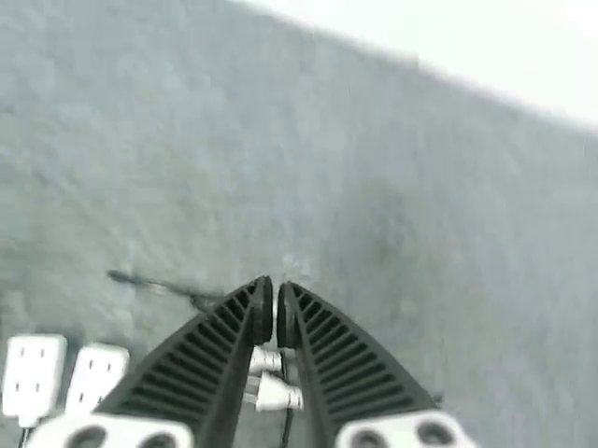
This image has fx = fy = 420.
The depth of the surface at (266, 62) exceeds that of the surface at (88, 340) by 11 cm.
The surface at (196, 211) appears at a camera distance of 36 cm.
The estimated depth of the surface at (464, 406) from the camera is 37 cm.
The picture puts the surface at (214, 39) at a depth of 41 cm.
Looking through the camera, the surface at (256, 75) is about 41 cm away.
The estimated depth of the surface at (216, 129) from the camera is 38 cm.
